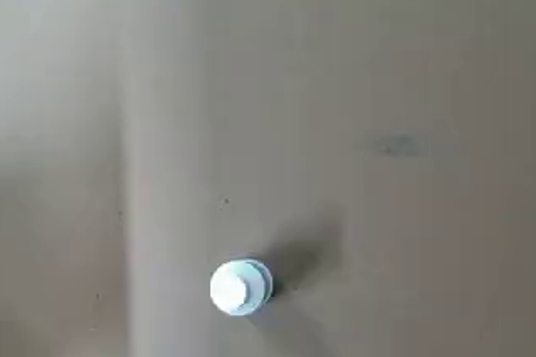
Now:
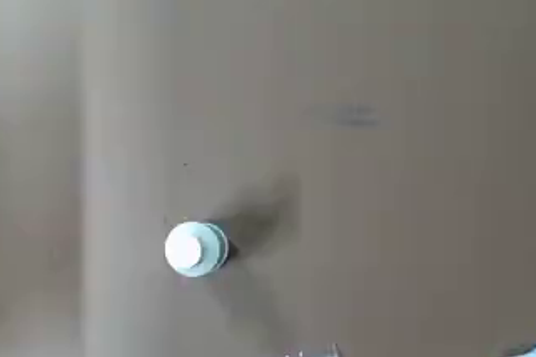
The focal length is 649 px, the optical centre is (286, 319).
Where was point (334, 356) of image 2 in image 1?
out of view
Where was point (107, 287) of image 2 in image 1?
[154, 328]
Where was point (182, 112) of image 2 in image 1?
[223, 151]
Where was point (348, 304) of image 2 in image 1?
[397, 337]
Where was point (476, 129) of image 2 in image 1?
[524, 153]
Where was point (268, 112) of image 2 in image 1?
[309, 147]
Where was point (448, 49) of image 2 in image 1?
[491, 74]
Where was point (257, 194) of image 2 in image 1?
[301, 229]
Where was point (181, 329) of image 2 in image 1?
out of view
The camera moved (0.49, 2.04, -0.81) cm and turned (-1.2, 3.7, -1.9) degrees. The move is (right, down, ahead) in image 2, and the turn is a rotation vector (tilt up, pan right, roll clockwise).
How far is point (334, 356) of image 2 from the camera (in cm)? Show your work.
Match in image 1: out of view, so can't triangulate
Depth by eye ≈ 60.9 cm
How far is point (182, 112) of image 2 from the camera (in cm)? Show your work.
Match in image 1: (223, 151)
Lens distortion: small
With the camera's turn undone = (223, 151) rotated by (1.2, -3.7, 1.9) degrees = (186, 132)
Shift in y = 132 − 112 = 20 px
Pixels from centre = 132 − 319 = -187 px
Depth = (focal length × move down − pixels from centre × move ahead) ÷ shift = (649 × 2.04 − (-187) × (-0.81)) ÷ 20 = (1323.96 − 151.47) ÷ 20 = 1172.49 ÷ 20 = 58.6 cm
